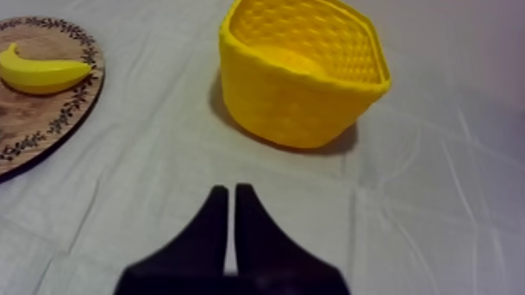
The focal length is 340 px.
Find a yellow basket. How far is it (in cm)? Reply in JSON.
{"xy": [306, 77], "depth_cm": 27.7}
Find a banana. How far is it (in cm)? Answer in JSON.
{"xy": [45, 77], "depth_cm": 31.0}
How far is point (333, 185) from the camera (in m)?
0.341
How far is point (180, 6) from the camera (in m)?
0.523
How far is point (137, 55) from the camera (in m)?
0.414
